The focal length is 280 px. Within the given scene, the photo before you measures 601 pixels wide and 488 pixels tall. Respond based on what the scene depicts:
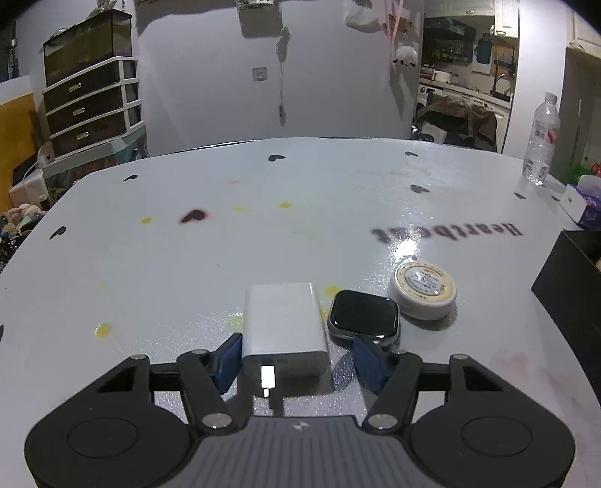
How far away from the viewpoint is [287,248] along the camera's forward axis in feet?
0.793

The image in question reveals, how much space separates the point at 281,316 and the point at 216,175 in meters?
0.298

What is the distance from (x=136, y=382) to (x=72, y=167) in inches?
37.56

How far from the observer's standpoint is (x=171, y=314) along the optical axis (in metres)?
0.185

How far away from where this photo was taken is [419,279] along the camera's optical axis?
0.617ft

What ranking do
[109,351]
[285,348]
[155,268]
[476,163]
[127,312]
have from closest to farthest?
1. [285,348]
2. [109,351]
3. [127,312]
4. [155,268]
5. [476,163]

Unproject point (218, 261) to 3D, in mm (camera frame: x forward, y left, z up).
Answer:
(228, 69, 10)

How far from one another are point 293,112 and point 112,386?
1098 mm

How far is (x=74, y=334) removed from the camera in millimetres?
164

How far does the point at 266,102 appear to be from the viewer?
91.0cm

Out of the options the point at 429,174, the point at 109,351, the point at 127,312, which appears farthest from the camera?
the point at 429,174

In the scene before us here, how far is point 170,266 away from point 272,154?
286mm

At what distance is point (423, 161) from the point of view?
43.6cm

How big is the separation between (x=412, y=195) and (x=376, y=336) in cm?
24.1

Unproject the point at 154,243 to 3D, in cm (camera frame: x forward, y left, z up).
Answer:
(24.9, 14.3, 3.0)

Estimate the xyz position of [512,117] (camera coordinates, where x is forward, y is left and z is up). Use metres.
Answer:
(1.304, -1.479, 1.092)

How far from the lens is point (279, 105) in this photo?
36.47 inches

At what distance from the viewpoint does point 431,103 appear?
0.944 meters

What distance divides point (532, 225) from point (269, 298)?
386 mm

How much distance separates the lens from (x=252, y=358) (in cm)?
12.3

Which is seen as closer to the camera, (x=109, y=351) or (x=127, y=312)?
(x=109, y=351)

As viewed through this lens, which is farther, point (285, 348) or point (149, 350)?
point (149, 350)

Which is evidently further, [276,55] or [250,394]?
[276,55]
